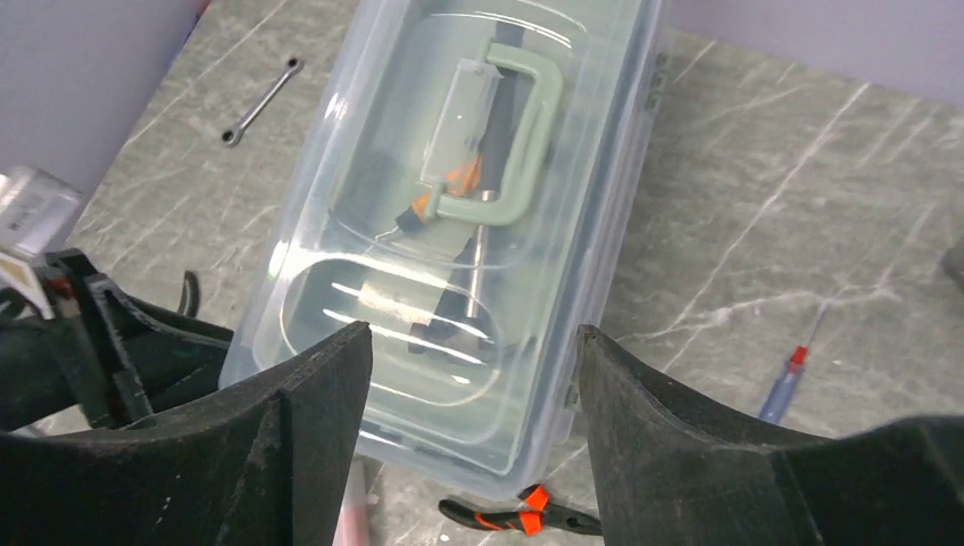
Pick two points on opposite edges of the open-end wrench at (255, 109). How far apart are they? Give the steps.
Real size ~ 13.8 cm
Edge pixels: (225, 143), (300, 60)
Size in the image = sqrt((300 - 225)**2 + (143 - 60)**2) = 112 px
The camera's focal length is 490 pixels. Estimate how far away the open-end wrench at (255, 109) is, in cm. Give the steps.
Depth = focal length * real size / size in the image = 490 * 13.8 / 112 = 60.4 cm
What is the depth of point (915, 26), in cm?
41.6
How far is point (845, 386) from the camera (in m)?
0.427
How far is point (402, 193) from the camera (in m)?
0.306
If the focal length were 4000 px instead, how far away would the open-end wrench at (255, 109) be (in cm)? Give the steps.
Depth = focal length * real size / size in the image = 4000 * 13.8 / 112 = 492.9 cm
